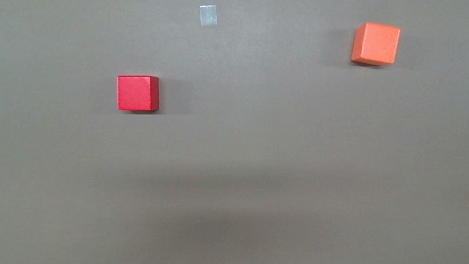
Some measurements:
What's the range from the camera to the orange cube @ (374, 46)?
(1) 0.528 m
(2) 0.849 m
(1) 0.528 m
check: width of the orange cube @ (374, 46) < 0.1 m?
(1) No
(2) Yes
(2) Yes
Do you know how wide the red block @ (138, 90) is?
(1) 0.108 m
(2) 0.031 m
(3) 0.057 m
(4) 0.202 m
(3) 0.057 m
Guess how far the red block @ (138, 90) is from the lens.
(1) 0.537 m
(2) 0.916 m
(1) 0.537 m
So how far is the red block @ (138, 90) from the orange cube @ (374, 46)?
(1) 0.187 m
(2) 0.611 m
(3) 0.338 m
(3) 0.338 m
